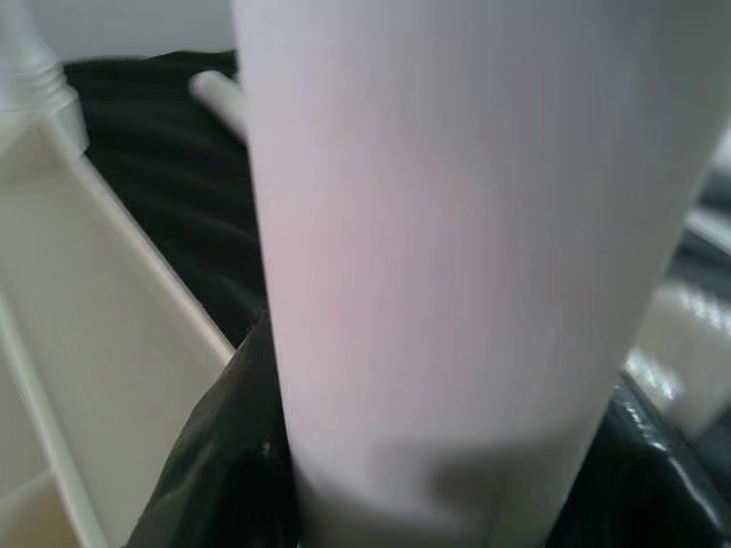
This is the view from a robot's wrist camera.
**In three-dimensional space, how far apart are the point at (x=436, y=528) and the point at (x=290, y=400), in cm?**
2.4 cm

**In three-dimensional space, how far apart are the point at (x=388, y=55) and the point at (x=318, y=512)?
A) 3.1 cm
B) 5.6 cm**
B) 5.6 cm

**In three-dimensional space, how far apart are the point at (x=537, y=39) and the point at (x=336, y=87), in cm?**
1.9 cm

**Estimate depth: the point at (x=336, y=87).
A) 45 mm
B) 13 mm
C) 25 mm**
A) 45 mm

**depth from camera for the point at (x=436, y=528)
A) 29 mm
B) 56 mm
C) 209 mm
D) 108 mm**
B) 56 mm

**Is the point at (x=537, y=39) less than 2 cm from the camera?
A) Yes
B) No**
B) No

